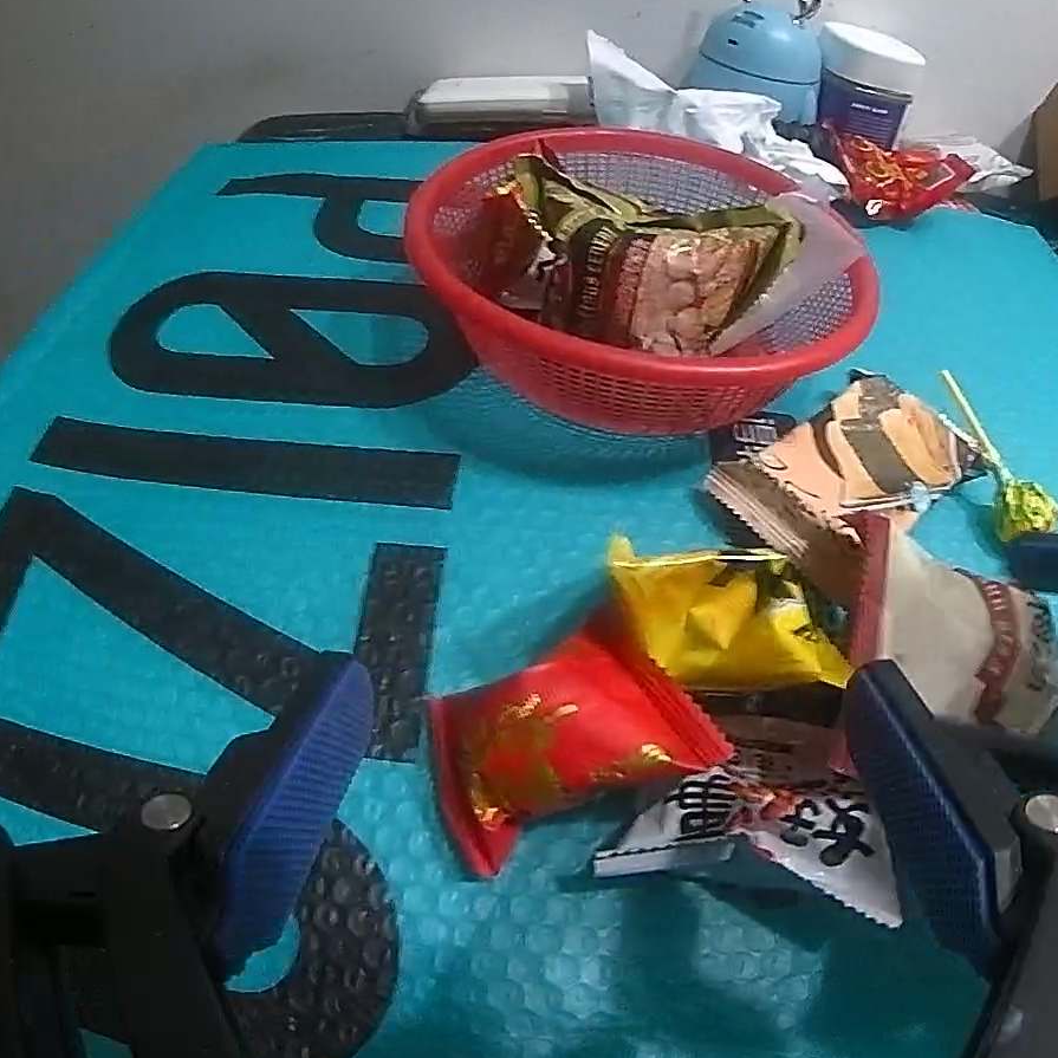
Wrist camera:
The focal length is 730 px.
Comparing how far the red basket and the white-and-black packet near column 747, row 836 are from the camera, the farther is the red basket.
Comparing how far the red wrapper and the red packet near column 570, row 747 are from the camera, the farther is the red wrapper.
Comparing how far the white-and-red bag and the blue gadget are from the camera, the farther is the blue gadget.
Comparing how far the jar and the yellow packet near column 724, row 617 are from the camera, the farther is the jar.
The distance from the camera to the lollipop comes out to 236 millimetres.
